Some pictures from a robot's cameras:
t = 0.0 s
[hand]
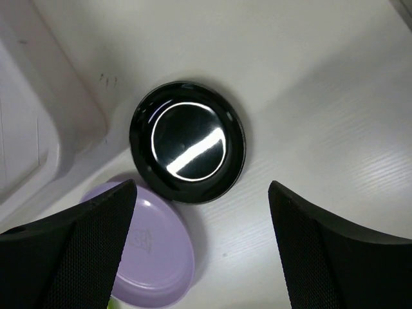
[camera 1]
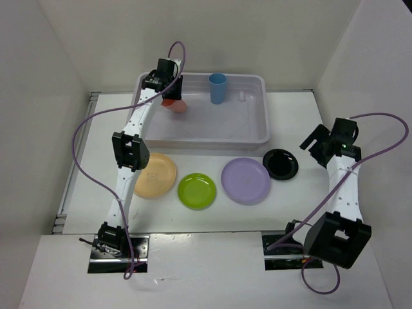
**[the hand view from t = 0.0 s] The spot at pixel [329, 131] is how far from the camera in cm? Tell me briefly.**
It's about 26.6 cm away.

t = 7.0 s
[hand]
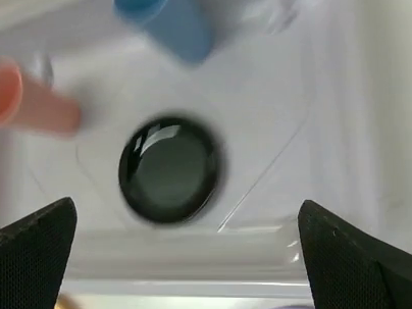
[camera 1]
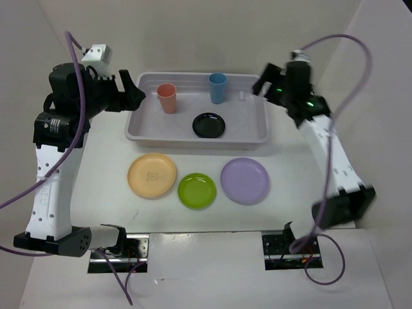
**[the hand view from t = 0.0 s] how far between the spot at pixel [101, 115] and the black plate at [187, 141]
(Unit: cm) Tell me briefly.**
They're about 12.7 cm apart.

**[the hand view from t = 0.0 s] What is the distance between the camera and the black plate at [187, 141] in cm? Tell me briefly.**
Its depth is about 31.3 cm.

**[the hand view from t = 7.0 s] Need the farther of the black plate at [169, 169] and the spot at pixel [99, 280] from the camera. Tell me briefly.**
The black plate at [169, 169] lies farther out.

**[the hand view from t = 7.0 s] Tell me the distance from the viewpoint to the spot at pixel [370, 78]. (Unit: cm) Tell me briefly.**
That's 45.1 cm.

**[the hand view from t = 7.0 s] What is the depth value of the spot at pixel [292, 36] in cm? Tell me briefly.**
About 49.3 cm.

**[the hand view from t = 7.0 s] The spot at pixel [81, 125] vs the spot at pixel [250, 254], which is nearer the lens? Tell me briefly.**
It looks like the spot at pixel [250, 254] is nearer.

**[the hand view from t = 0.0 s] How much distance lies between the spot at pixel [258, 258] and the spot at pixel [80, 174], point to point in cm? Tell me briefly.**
About 28.6 cm, straight-line.

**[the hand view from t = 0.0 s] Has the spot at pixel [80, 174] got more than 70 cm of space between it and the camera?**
no

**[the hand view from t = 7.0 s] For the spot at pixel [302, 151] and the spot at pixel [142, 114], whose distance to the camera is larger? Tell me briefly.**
The spot at pixel [142, 114] is the farther one.

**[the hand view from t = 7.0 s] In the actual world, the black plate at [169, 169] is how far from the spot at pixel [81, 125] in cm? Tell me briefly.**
Around 18.0 cm, point to point.

